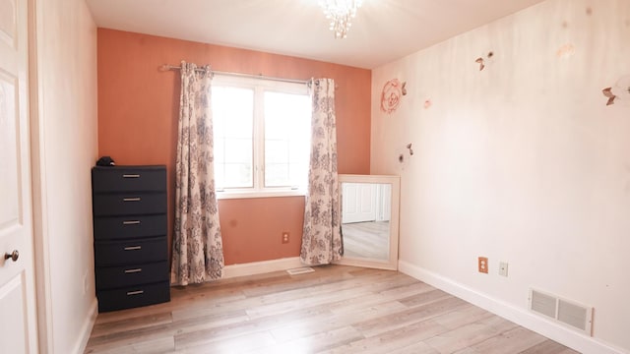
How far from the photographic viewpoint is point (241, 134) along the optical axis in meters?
3.50

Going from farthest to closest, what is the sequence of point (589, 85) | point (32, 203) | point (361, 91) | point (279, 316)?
point (361, 91), point (279, 316), point (589, 85), point (32, 203)

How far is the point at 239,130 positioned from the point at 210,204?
86cm

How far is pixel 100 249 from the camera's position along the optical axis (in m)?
2.58

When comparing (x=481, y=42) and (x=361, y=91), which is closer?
(x=481, y=42)

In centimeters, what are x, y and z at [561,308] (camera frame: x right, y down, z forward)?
(174, 93, 227)

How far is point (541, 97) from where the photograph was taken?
93.6 inches

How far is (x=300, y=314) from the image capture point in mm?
2662

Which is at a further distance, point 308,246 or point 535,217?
point 308,246

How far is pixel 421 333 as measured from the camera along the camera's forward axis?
239cm

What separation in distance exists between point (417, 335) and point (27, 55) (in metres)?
2.79

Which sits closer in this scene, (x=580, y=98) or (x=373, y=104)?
(x=580, y=98)

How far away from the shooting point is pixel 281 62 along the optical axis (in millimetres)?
3582

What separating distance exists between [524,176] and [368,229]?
1.80 metres

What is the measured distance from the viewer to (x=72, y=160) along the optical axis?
79.7 inches

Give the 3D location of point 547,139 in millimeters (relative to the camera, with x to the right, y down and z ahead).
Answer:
(1695, -276, 2346)

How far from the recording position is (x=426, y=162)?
11.0 feet

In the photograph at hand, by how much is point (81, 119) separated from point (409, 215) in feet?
10.3

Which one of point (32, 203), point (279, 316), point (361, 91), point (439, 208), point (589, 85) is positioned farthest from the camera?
point (361, 91)

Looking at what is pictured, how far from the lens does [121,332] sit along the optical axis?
2.33m

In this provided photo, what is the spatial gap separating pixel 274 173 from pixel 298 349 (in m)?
1.96

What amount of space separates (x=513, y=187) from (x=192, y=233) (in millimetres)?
2866

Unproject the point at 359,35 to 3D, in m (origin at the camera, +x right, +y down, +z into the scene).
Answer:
(0.42, -1.32, 3.02)
